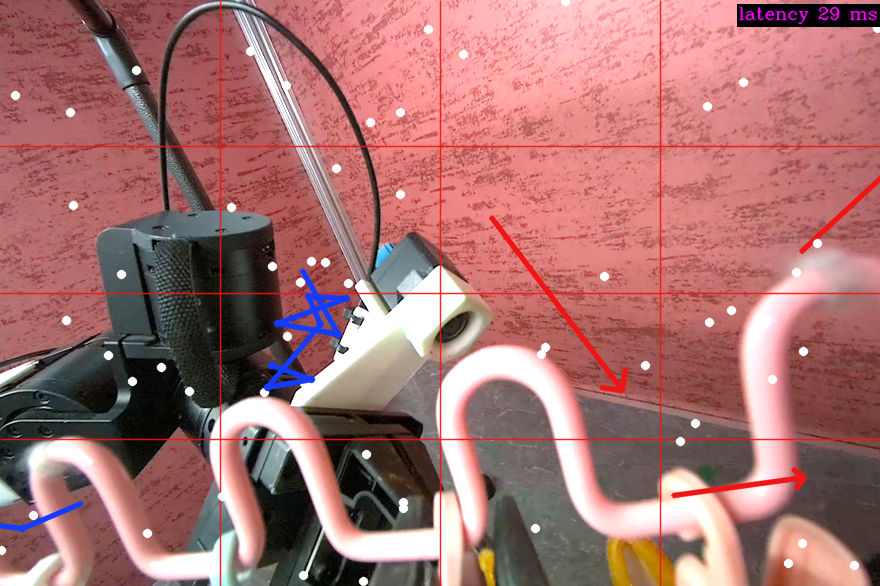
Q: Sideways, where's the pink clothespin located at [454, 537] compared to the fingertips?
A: 2 millimeters left
